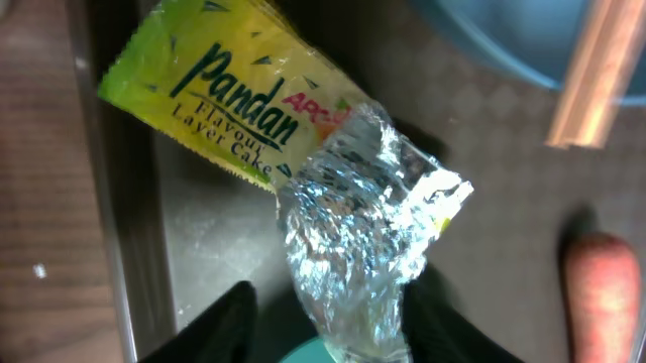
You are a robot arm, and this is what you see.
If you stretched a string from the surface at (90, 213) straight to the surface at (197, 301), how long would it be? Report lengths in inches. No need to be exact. 2 in
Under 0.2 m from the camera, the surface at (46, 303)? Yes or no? yes
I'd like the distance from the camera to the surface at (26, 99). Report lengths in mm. 107 mm
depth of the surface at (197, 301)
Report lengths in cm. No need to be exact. 13 cm
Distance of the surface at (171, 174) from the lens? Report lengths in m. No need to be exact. 0.12 m
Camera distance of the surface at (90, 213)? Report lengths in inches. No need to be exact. 5 in
